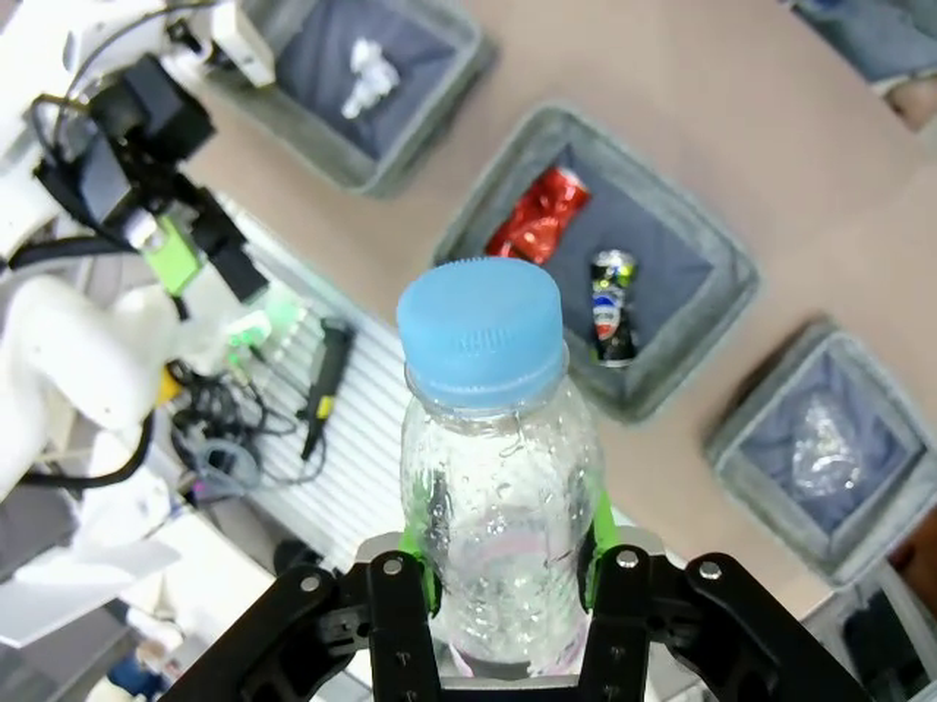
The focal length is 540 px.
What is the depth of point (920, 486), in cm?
47.9
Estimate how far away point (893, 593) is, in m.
1.19
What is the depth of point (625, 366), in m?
0.59
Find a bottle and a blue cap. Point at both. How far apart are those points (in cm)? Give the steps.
Bottle: at (502, 454), depth ≈ 10.3 cm
Blue cap: at (479, 321), depth ≈ 9.2 cm
Difference across the image ≈ 2.5 cm
Depth difference = 10.3 − 9.2 = 1.1 cm
Straight-line distance = √(difference across the image² + depth difference²) = √(2.5² + 1.1²) = 2.7 cm
